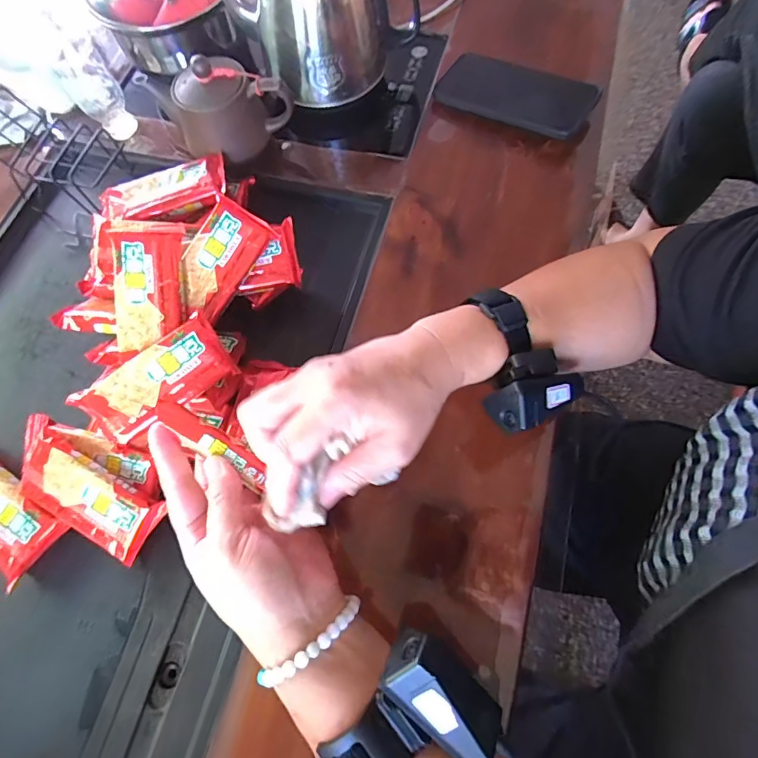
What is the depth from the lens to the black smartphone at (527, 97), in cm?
47.4
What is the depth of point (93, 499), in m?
0.345
